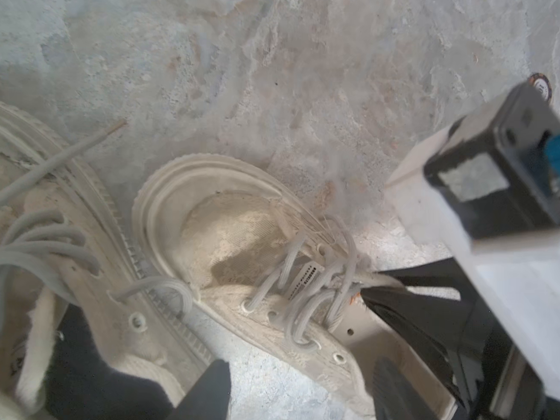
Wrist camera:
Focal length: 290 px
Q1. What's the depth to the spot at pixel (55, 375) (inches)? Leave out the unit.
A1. 5

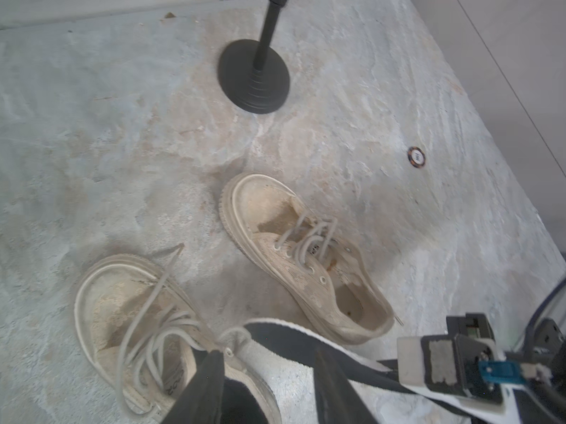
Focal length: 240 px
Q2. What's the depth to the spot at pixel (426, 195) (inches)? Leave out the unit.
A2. 17

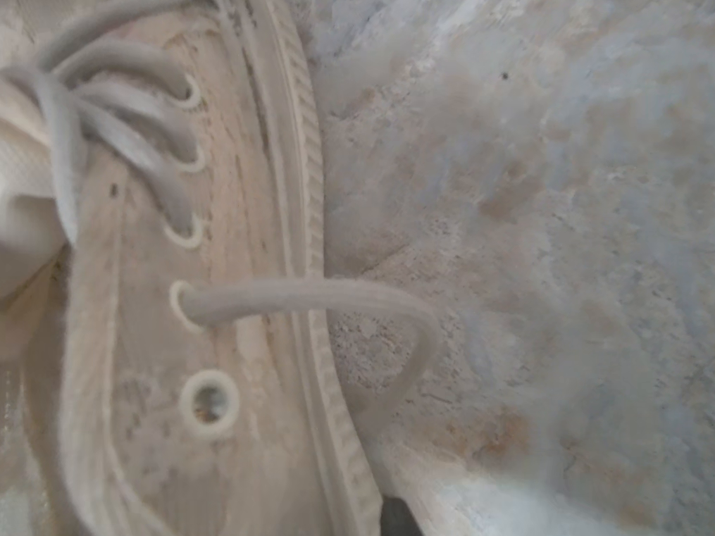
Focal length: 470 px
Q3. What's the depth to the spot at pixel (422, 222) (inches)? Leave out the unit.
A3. 6

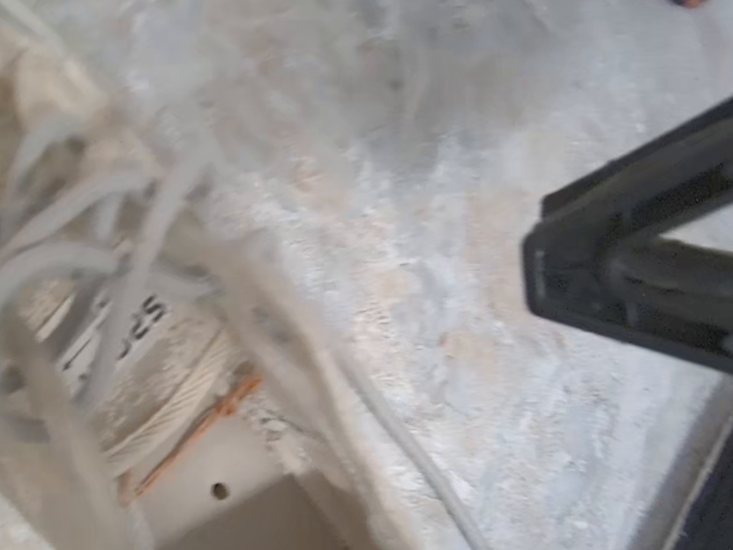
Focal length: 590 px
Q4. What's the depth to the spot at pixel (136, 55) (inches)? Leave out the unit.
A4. 8

